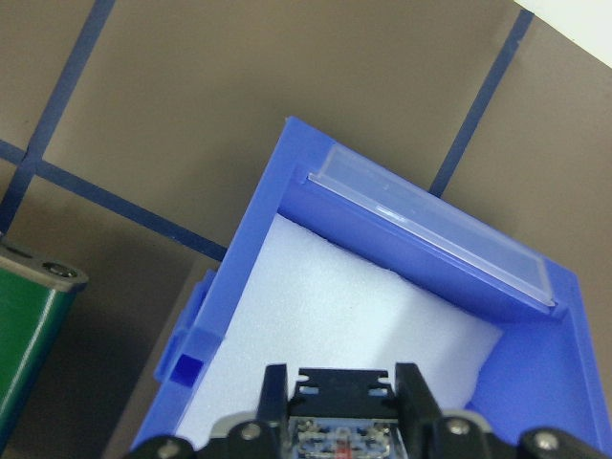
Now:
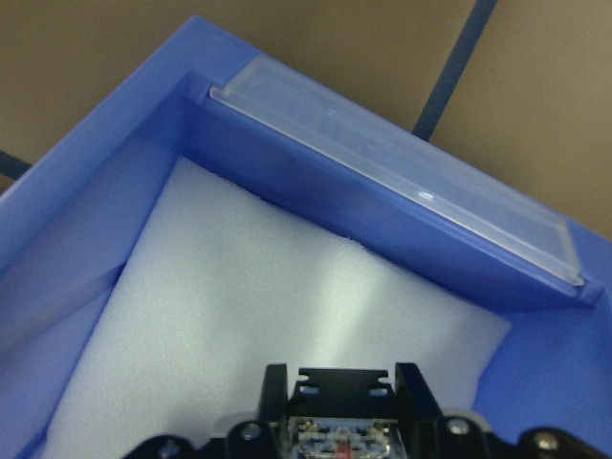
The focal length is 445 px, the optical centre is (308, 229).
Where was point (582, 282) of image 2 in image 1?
[554, 304]
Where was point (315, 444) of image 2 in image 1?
moved
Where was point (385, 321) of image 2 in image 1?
[412, 330]
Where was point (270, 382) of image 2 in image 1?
on the gripper
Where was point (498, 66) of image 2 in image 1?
[494, 139]
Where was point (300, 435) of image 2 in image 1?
moved
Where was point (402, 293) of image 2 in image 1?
[424, 309]
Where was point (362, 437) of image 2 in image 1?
moved
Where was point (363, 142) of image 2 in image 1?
[405, 207]
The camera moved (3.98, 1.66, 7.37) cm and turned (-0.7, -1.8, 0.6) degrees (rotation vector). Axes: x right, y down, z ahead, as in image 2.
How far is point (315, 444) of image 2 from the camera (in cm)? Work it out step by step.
Same point in image 1: it moved, so can't triangulate
Depth by eye ~ 13.5 cm
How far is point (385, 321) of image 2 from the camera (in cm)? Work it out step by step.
Same point in image 1: (412, 330)
Lens distortion: small
Without the rotation = (412, 330) rotated by (0.7, 1.8, -0.6) degrees = (428, 324)
Shift in x = 428 - 385 = 43 px
Pixels from centre = 428 - 308 = 120 px
Depth = (focal length * move right - pixels from centre * move ahead) / shift = (445 * 3.98 - 120 * 7.37) / 43 = (1771.1 - 884.4) / 43 = 886.7 / 43 = 20.6 cm
